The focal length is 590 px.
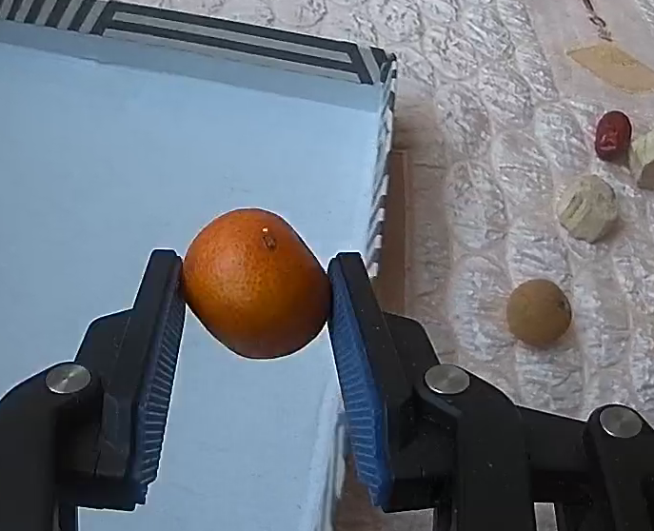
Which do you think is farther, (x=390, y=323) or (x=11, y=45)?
(x=11, y=45)

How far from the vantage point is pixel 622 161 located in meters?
0.272

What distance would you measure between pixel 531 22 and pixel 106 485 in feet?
1.100

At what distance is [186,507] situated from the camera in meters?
0.173

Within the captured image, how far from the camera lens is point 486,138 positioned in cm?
26.5

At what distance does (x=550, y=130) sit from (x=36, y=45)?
25.7cm

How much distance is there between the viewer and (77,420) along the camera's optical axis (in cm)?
7.6

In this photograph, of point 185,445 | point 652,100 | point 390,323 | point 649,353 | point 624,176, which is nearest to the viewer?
point 390,323

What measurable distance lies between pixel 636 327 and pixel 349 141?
0.498 ft

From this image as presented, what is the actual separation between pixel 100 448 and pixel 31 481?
1.3cm

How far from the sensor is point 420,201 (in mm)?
241

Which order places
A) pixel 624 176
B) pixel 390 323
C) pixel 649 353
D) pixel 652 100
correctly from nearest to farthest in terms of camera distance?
1. pixel 390 323
2. pixel 649 353
3. pixel 624 176
4. pixel 652 100

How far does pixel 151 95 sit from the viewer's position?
24.3 cm

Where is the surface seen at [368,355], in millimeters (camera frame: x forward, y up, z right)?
(93, -14, 7)

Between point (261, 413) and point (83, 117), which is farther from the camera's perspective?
point (83, 117)

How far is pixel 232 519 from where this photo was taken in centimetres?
17.5

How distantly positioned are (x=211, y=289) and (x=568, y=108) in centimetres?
24.6

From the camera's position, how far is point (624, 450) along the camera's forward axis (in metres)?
0.071

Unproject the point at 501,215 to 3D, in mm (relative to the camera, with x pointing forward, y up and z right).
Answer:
(245, 19, 75)

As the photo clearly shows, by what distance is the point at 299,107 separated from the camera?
25.2 centimetres

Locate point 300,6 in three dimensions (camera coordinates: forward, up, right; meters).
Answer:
(0.287, 0.135, -0.012)

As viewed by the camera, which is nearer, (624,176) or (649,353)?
(649,353)

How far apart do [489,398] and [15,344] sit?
6.59 inches
